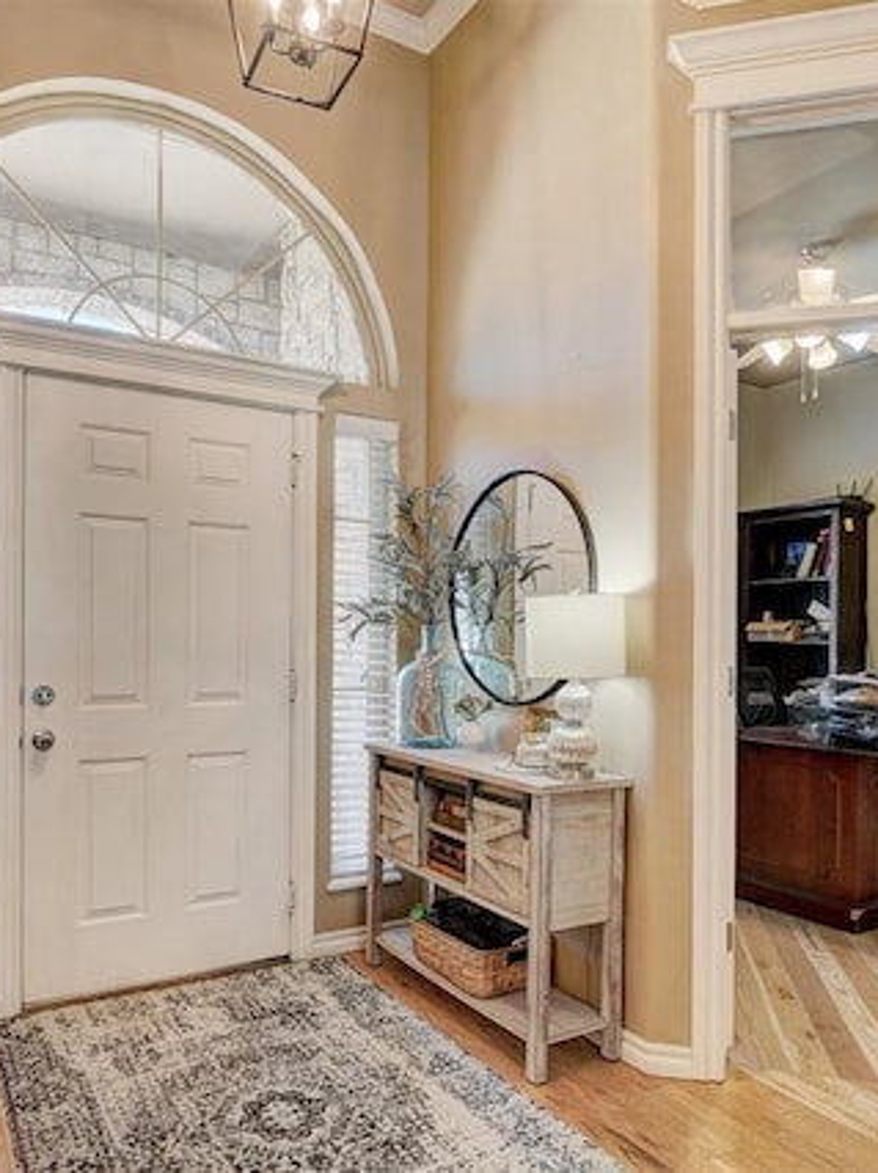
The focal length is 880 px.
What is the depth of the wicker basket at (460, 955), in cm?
283.5
